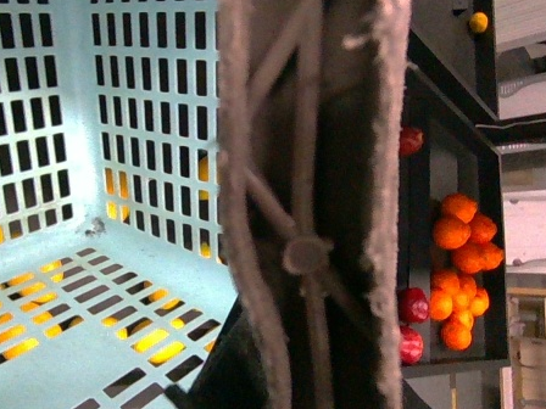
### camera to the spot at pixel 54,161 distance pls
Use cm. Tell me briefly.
The depth is 32.1 cm.

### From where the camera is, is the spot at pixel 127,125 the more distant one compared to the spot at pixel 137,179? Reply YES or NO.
NO

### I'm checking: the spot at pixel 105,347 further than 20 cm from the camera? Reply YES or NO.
YES

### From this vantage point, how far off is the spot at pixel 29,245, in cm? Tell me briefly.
That's 32.1 cm.

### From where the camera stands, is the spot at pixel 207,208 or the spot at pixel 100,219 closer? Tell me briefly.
The spot at pixel 207,208 is nearer.

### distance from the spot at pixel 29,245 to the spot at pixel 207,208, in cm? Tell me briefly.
About 13.1 cm, straight-line.

